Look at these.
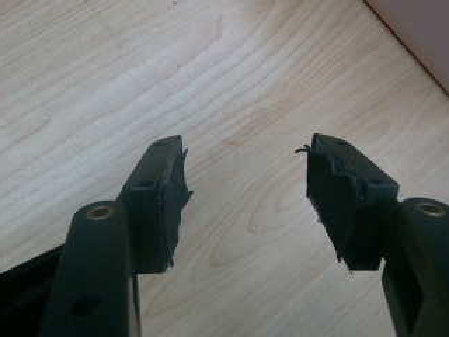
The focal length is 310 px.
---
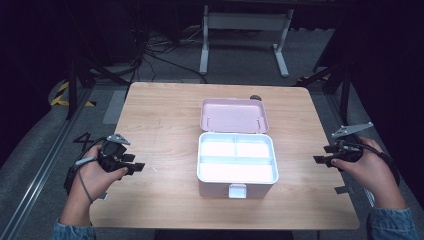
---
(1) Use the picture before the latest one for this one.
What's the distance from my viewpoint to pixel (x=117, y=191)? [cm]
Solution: Maybe 18.3 cm.
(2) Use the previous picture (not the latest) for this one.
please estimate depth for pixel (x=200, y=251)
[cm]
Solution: Roughly 18.0 cm from the viewpoint.
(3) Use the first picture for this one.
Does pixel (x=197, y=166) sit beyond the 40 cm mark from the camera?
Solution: nope
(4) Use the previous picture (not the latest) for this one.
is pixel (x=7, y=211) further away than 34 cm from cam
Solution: nope
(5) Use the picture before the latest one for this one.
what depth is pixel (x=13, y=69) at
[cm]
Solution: I'd estimate 19.2 cm.
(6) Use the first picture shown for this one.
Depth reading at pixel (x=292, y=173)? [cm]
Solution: It's 19.7 cm away.
